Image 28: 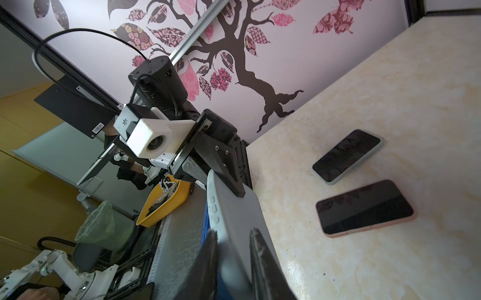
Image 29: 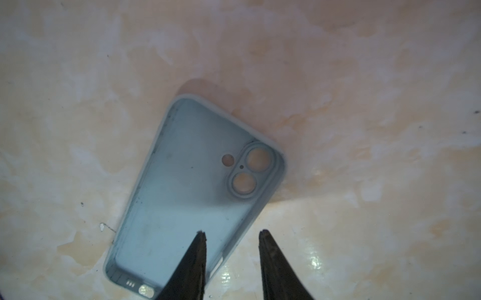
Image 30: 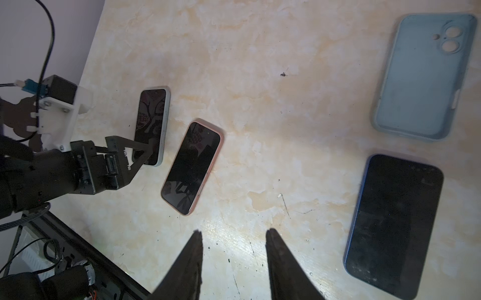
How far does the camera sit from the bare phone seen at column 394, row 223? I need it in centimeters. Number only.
20.2

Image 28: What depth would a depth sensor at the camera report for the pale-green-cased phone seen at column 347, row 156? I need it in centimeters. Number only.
40.2

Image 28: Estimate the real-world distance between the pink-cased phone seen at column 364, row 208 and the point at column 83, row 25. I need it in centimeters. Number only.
92.6

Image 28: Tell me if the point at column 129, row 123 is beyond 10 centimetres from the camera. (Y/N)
Y

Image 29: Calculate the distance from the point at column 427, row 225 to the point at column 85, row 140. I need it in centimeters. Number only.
23.0

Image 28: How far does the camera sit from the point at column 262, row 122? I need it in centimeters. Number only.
77.2

